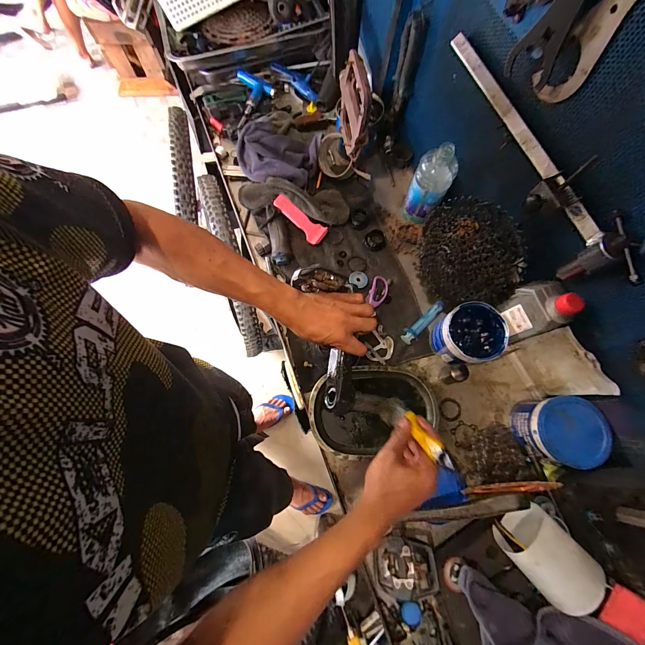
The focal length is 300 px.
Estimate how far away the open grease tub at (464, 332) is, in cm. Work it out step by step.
Endpoints: (429, 335), (509, 335)
Physical span ≈ 14.7 cm
Span in pixels = 509 - 429 = 80 px
Depth = focal length · physical span / span in pixels = 300 · 14.7 / 80 = 55.1 cm
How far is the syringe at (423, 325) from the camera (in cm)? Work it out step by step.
Endpoints: (403, 341), (442, 304)
Physical span ≈ 10.7 cm
Span in pixels = √((442 - 403)² + (341 - 304)²) = 54 px
Depth = focal length · physical span / span in pixels = 300 · 10.7 / 54 = 59.4 cm
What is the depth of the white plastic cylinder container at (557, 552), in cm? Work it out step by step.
Endpoints: (505, 513), (599, 607)
Physical span ≈ 18.3 cm
Span in pixels = √((599 - 505)² + (607 - 513)²) = 133 px
Depth = focal length · physical span / span in pixels = 300 · 18.3 / 133 = 41.3 cm
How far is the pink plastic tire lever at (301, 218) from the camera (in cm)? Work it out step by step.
Endpoints: (273, 201), (323, 239)
Physical span ≈ 12.9 cm
Span in pixels = √((323 - 273)² + (239 - 201)²) = 63 px
Depth = focal length · physical span / span in pixels = 300 · 12.9 / 63 = 61.4 cm
